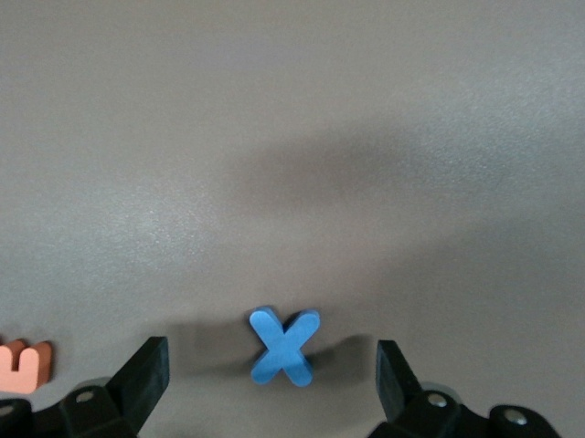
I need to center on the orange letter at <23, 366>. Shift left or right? Left.
